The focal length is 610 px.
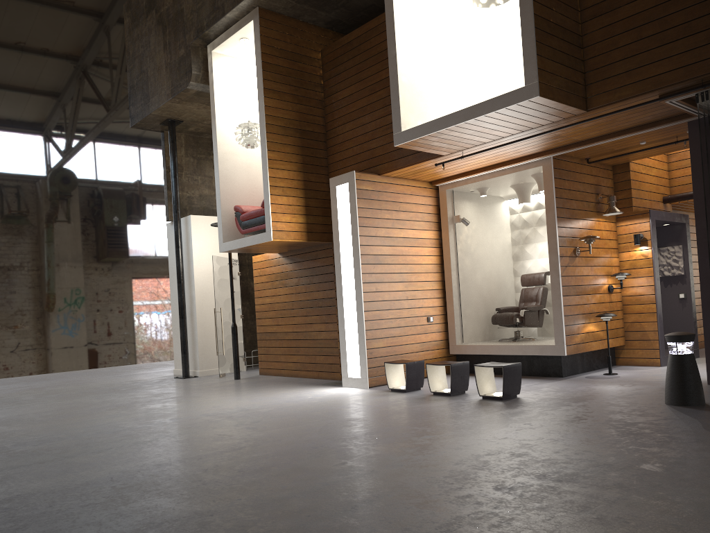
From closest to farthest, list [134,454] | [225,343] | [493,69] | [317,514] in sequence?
[317,514] → [134,454] → [493,69] → [225,343]

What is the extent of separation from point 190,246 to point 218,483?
8737 millimetres

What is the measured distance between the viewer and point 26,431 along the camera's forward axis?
6.83 metres

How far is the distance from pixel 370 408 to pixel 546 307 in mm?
4704

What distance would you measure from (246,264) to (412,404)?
774 centimetres

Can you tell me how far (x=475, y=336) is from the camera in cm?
997

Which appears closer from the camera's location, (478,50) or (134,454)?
(134,454)

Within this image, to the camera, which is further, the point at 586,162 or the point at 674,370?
the point at 586,162

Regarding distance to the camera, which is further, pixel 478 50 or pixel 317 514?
pixel 478 50

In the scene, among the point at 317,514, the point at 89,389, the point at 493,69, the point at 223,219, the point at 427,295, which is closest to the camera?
the point at 317,514

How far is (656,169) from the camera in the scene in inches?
387

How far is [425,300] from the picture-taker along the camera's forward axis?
9.51 meters

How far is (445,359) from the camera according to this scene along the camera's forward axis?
31.9 feet

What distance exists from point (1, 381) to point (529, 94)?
13.4 m

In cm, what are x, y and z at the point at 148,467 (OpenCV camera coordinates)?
(-160, 131, 474)

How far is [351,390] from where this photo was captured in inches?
337

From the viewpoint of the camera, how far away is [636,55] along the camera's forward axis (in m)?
6.15

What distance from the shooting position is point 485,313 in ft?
33.4

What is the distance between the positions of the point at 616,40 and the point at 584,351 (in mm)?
4102

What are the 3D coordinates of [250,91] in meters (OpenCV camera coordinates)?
(-1.83, -3.59, 10.76)

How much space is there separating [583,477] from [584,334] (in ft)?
17.0

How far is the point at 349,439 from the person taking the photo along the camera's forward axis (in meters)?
5.29

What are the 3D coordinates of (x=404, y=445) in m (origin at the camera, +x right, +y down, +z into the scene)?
(0.40, 1.19, 4.94)
